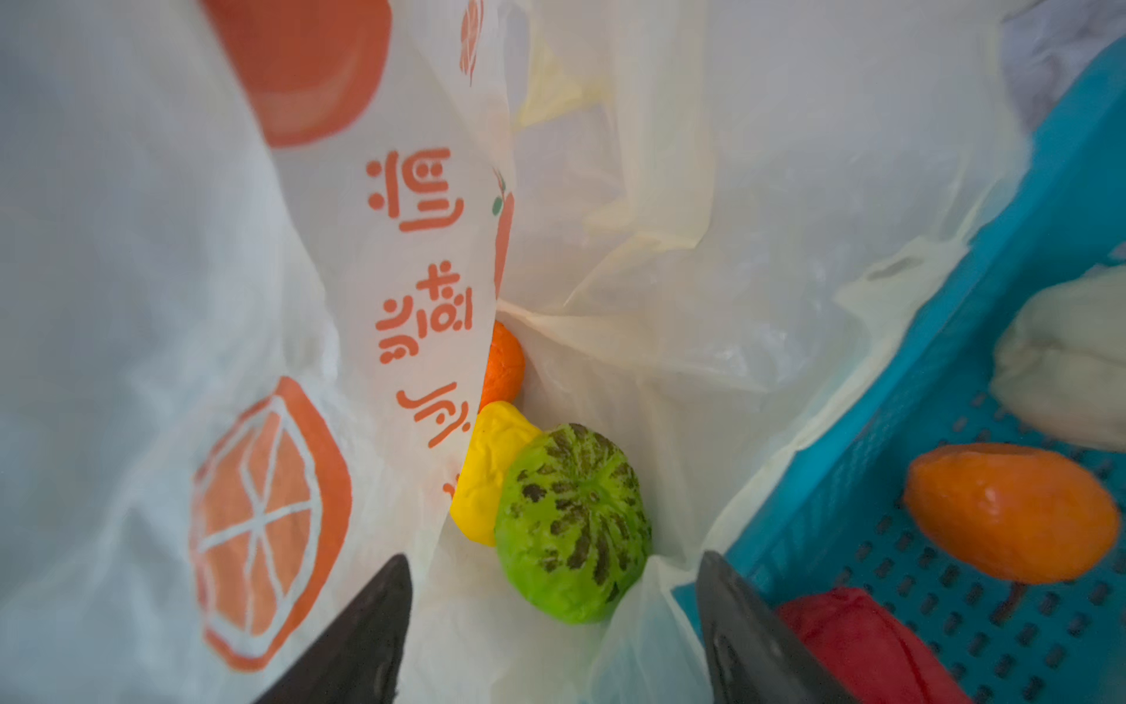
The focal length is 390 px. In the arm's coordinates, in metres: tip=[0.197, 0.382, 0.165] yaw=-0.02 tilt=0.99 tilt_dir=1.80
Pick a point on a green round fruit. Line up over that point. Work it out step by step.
Green round fruit: at (572, 524)
Going straight down, the gripper lands at: (615, 571)
Gap right in the image ≈ -0.014 m
Gap up in the image ≈ 0.017 m
Image right, in the arm's axes = (cos(yaw), sin(yaw)) = (cos(-0.02), sin(-0.02)) = (1.000, -0.020)
Image up, in the arm's axes = (-sin(yaw), cos(yaw)) = (0.020, 1.000)
Move = gap right * image right + gap up * image up = -0.014 * (1.000, -0.020) + 0.017 * (0.020, 1.000) = (-0.014, 0.017) m
Goal = tip + move = (0.197, 0.382) + (-0.014, 0.017) = (0.183, 0.399) m
Length of the move = sqrt((-0.014)^2 + 0.017^2) = 0.022 m
Lined up already (within 0.02 m)? 0.022 >= 0.02, so no
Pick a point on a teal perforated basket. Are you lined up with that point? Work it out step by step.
Teal perforated basket: at (830, 534)
Going straight down, the gripper lands at: (615, 571)
Gap right in the image ≈ 0.092 m
Gap up in the image ≈ 0.014 m
Image right, in the arm's axes = (cos(yaw), sin(yaw)) = (cos(-0.02), sin(-0.02)) = (1.000, -0.020)
Image up, in the arm's axes = (-sin(yaw), cos(yaw)) = (0.020, 1.000)
Move = gap right * image right + gap up * image up = 0.092 * (1.000, -0.020) + 0.014 * (0.020, 1.000) = (0.092, 0.012) m
Goal = tip + move = (0.197, 0.382) + (0.092, 0.012) = (0.289, 0.394) m
Length of the move = sqrt(0.092^2 + 0.012^2) = 0.093 m
Lined up (within 0.02 m)? 0.093 >= 0.02, so no
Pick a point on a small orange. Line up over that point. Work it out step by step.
Small orange: at (1010, 507)
Going straight down, the gripper lands at: (615, 571)
Gap right in the image ≈ 0.137 m
Gap up in the image ≈ 0.018 m
Image right, in the arm's axes = (cos(yaw), sin(yaw)) = (cos(-0.02), sin(-0.02)) = (1.000, -0.020)
Image up, in the arm's axes = (-sin(yaw), cos(yaw)) = (0.020, 1.000)
Move = gap right * image right + gap up * image up = 0.137 * (1.000, -0.020) + 0.018 * (0.020, 1.000) = (0.137, 0.015) m
Goal = tip + move = (0.197, 0.382) + (0.137, 0.015) = (0.334, 0.397) m
Length of the move = sqrt(0.137^2 + 0.015^2) = 0.138 m
Lined up already (within 0.02 m)? 0.138 >= 0.02, so no
